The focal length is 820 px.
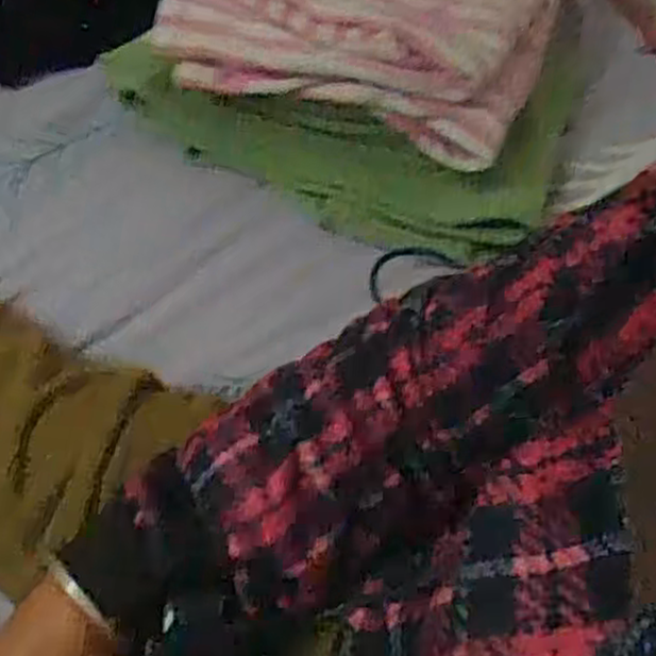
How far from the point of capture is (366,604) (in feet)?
1.408

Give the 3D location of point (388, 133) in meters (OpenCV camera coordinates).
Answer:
(0.047, -0.150, 0.627)

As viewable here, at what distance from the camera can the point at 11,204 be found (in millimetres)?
657

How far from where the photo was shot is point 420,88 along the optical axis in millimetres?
584

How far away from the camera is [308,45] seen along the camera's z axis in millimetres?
594

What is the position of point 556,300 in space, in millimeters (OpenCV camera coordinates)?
(83, -11, 307)

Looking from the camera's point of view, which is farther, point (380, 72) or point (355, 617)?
point (380, 72)

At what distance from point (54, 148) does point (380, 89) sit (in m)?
0.284

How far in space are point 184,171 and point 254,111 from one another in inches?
3.34

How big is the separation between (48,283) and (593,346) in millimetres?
473

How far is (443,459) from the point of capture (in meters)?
0.409

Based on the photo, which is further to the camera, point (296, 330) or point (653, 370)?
point (296, 330)

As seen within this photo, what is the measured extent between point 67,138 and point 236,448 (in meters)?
0.399

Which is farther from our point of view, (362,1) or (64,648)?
(362,1)

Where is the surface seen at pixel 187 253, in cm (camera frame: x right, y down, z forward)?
(-11.3, -6.0, 65.1)

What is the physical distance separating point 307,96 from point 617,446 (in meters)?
0.433

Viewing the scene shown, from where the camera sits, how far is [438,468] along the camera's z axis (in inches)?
16.14

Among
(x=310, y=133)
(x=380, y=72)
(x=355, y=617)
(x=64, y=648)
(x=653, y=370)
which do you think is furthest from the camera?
(x=310, y=133)

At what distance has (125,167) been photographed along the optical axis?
671mm

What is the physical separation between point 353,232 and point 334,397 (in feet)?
0.852

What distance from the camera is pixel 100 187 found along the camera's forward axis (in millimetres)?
666

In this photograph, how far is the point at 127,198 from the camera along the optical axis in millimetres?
665

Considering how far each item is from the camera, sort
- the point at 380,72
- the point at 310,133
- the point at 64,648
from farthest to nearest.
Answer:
the point at 310,133 > the point at 380,72 > the point at 64,648
